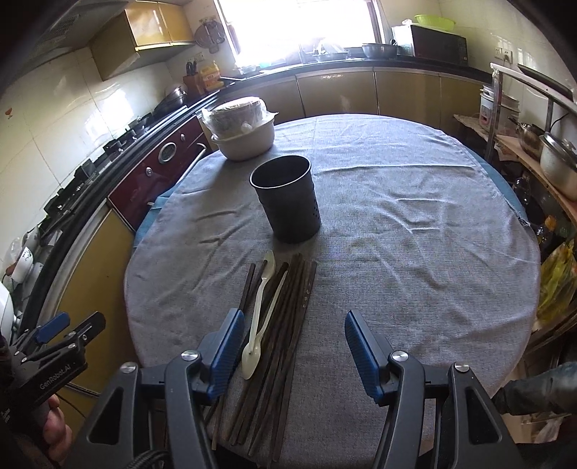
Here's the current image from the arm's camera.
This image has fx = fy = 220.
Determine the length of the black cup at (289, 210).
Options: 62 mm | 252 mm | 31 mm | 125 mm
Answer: 125 mm
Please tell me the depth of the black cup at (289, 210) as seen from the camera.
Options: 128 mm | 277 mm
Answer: 277 mm
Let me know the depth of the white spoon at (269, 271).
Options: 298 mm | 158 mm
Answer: 298 mm
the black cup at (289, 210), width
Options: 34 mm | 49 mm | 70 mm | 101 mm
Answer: 70 mm
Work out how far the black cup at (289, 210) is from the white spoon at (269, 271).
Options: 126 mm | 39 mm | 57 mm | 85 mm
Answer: 85 mm
